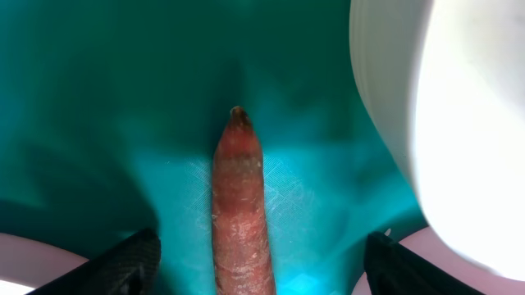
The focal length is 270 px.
fingertips → the carrot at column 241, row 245:
1.1 centimeters
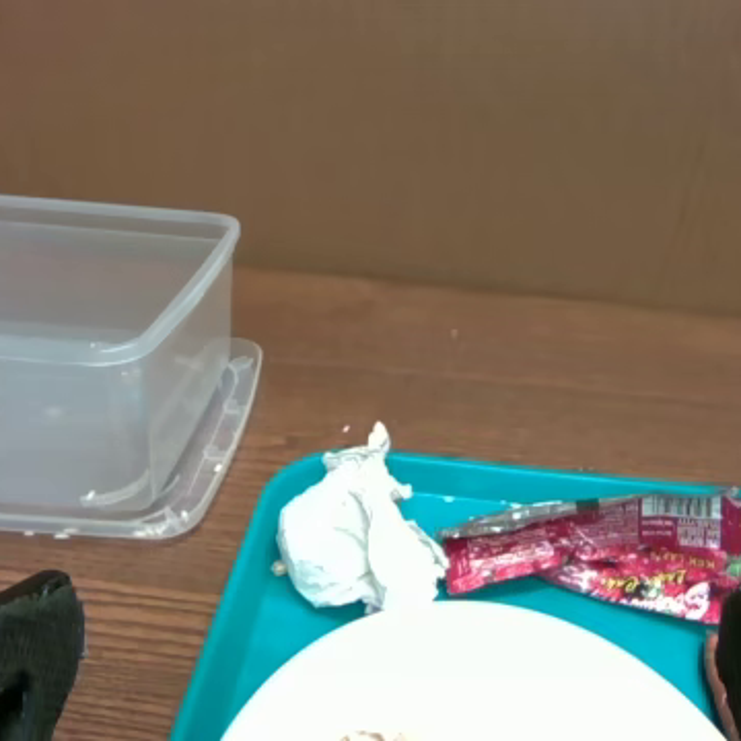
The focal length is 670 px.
fingertips → the tissue:
19.6 centimeters
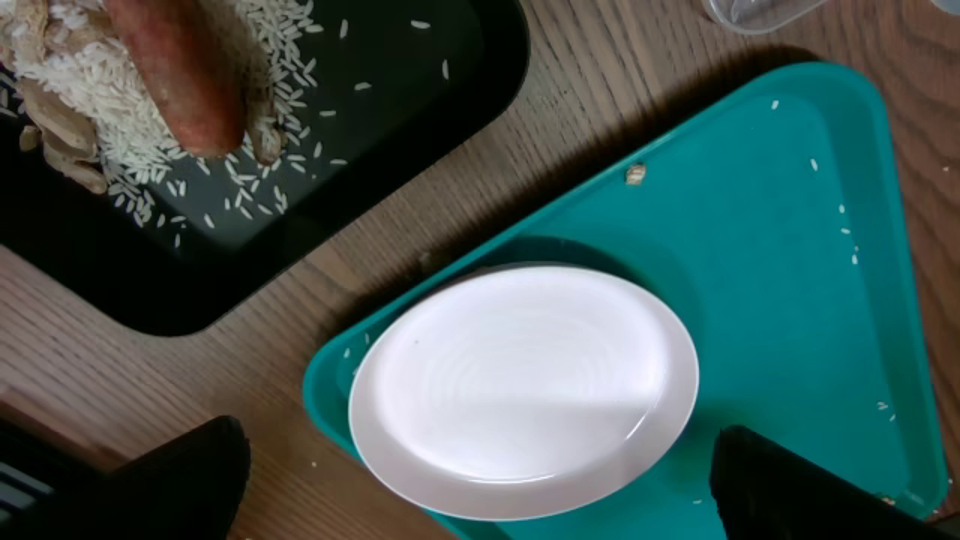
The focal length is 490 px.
fingertips → the teal tray at column 725, row 234:
19.7 centimeters
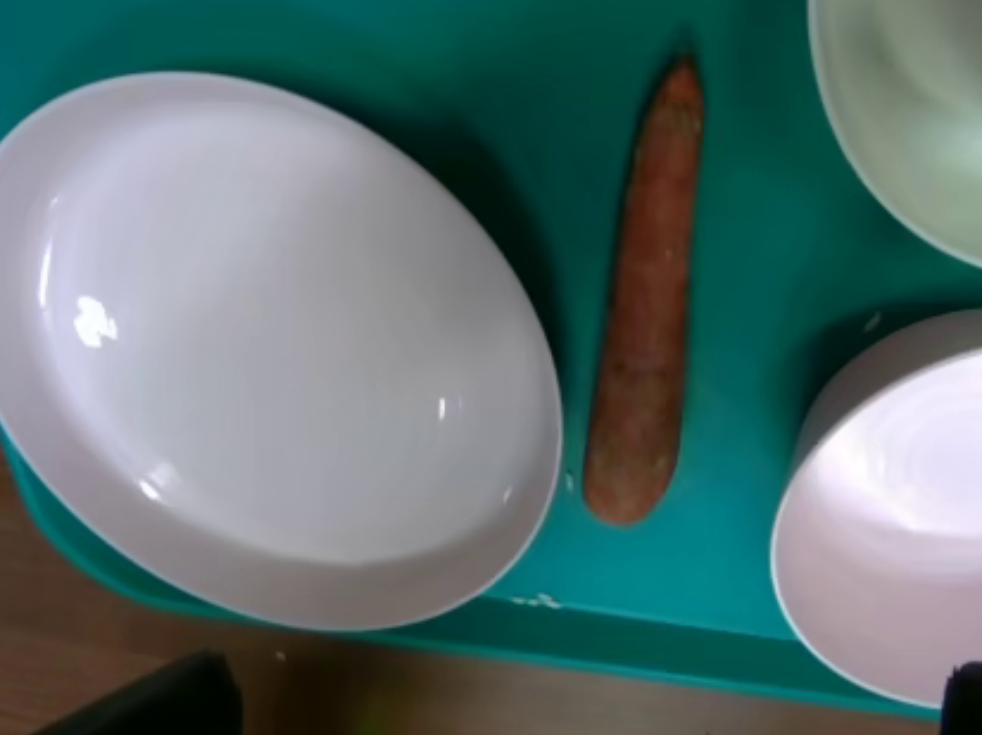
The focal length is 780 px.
fingertips → the carrot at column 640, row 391:
12.5 centimeters
